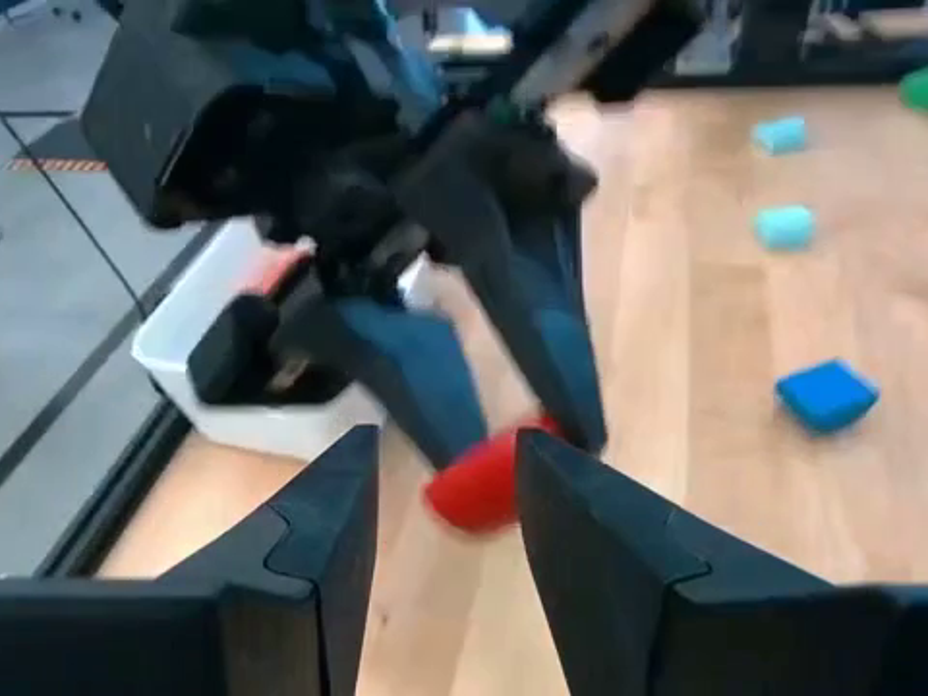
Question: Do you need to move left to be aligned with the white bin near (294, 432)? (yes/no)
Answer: Yes

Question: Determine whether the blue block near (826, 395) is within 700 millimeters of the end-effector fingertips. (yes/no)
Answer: Yes

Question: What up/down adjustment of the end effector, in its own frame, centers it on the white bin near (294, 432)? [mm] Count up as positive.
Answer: -108

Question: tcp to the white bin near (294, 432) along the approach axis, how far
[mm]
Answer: 224

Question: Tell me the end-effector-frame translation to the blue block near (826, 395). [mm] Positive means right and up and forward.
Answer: [219, -77, 206]

